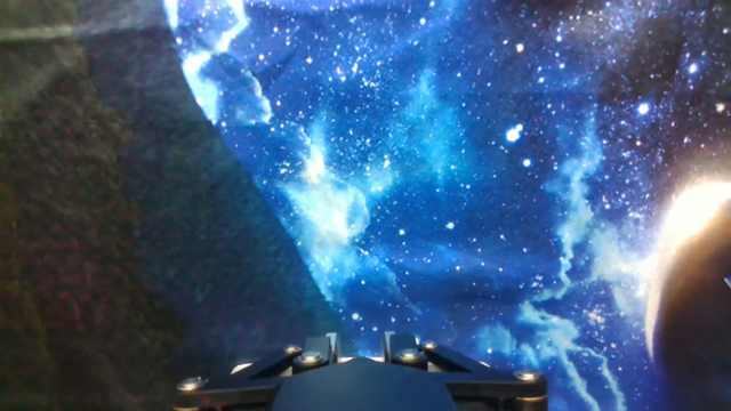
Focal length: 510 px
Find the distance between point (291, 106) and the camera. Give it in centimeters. 28.9cm
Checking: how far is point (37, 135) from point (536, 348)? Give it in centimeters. 32.4cm
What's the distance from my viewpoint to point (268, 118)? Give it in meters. 0.290m
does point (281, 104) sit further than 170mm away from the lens yes
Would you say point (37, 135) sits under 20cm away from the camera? no
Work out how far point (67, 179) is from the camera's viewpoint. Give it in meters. 0.301m
